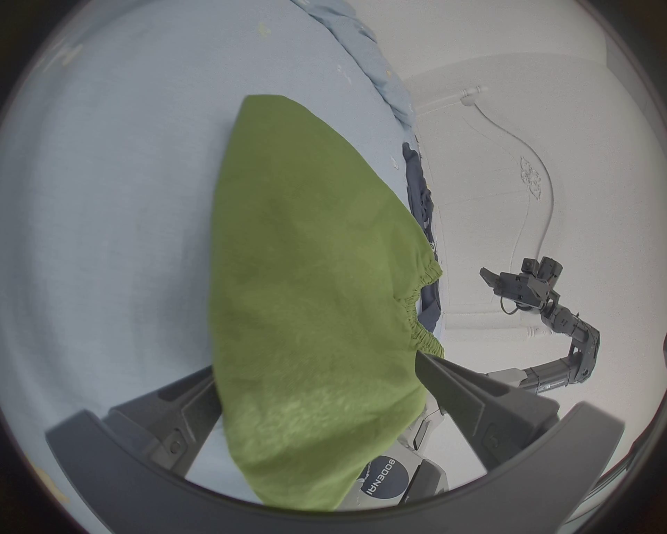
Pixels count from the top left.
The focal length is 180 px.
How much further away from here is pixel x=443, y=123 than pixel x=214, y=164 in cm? 70.3
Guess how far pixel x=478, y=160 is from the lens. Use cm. 67.5
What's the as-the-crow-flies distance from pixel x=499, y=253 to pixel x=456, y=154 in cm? 56.6
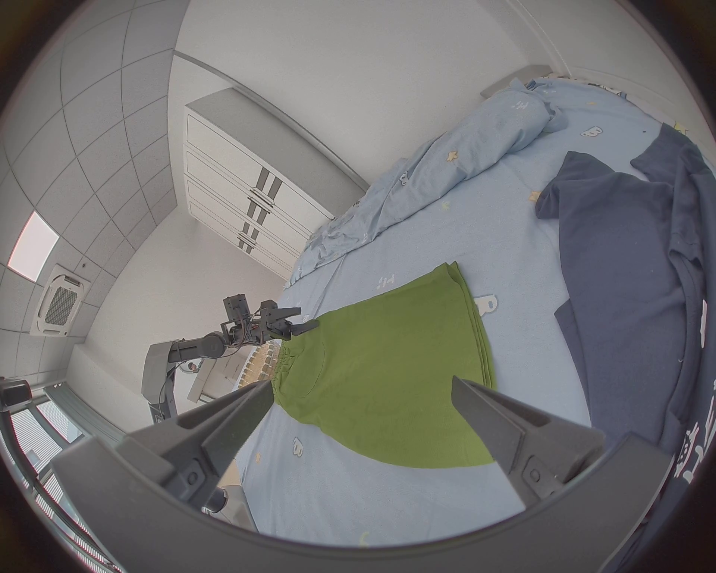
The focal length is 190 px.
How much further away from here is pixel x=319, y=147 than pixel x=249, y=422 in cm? 133.4
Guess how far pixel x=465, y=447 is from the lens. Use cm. 12.5
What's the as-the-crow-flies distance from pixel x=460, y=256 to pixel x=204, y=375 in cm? 384.4
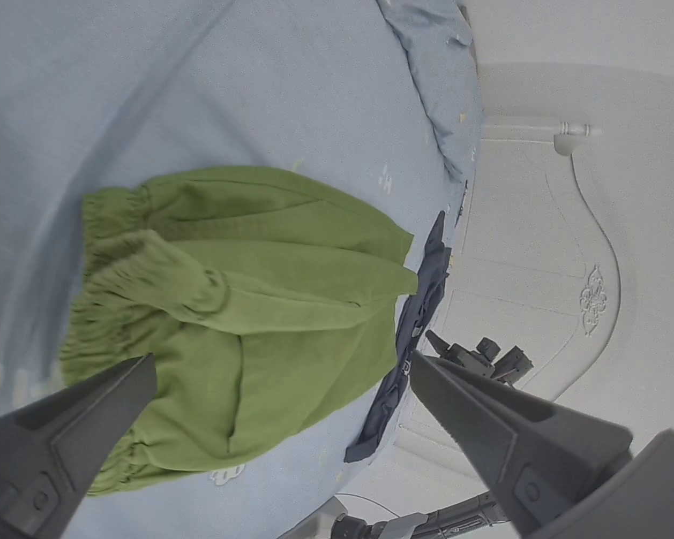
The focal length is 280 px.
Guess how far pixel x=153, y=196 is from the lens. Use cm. 11.3
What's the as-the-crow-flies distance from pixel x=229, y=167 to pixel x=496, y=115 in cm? 142.5
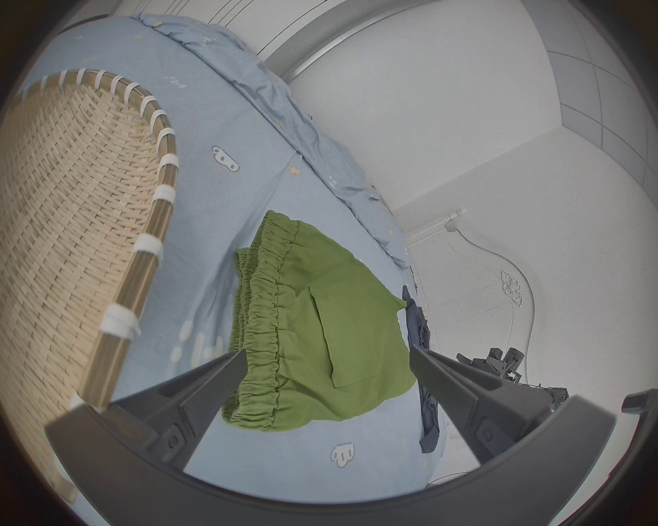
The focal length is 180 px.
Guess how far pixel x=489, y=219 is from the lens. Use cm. 97.8
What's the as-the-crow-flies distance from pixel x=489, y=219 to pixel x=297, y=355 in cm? 149.7
